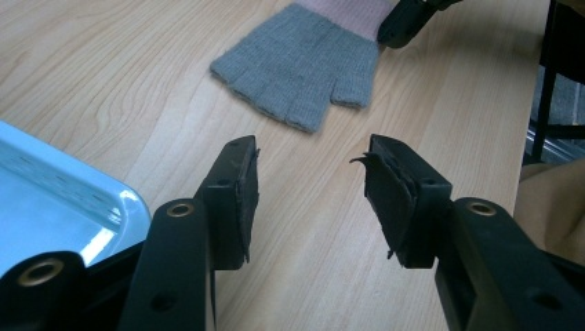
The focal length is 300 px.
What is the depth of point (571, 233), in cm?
22.3
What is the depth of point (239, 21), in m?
0.251
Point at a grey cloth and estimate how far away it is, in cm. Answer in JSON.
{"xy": [300, 65], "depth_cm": 23.4}
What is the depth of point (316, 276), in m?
0.173
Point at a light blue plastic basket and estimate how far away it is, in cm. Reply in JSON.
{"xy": [72, 210], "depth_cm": 16.4}
